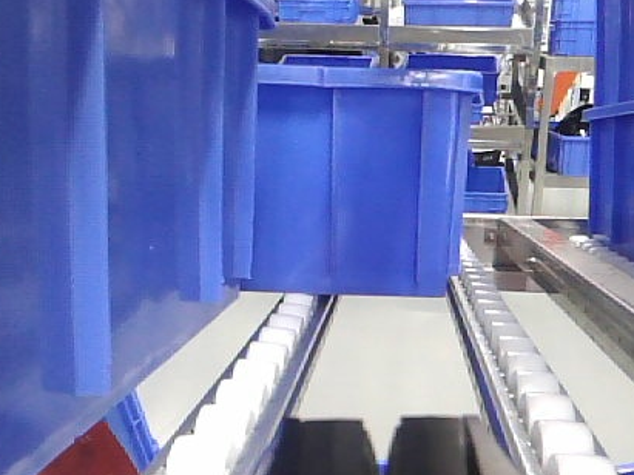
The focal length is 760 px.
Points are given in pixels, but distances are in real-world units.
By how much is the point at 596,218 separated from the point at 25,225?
85.4cm

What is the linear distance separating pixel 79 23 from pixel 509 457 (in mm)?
259

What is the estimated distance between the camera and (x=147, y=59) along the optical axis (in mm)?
325

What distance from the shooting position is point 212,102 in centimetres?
38.3

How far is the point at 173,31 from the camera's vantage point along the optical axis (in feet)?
1.134

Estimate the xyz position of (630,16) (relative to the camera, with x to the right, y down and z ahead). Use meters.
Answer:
(0.342, -0.243, 0.825)

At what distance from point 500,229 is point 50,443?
2.621 ft

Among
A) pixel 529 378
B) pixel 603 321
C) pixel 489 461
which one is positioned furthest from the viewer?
pixel 603 321

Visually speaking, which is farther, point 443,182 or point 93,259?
point 443,182

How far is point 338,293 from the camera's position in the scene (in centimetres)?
60.5

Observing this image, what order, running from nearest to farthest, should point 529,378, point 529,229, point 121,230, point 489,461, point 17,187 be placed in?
point 489,461, point 17,187, point 121,230, point 529,378, point 529,229

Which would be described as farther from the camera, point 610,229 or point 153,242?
point 610,229

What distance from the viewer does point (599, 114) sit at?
2.981ft

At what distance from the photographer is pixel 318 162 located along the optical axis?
0.585 metres

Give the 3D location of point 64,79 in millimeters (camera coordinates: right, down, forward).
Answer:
(-74, -47, 235)

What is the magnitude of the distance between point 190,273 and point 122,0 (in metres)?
0.138

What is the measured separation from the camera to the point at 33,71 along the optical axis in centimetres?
22.2

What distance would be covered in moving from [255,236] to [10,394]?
0.376 metres

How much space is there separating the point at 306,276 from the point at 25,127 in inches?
15.44

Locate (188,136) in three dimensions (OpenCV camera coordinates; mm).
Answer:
(-62, -49, 377)

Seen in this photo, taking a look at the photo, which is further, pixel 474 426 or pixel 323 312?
pixel 323 312

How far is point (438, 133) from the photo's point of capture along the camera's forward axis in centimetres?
57.3

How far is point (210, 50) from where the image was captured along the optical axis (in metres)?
0.383
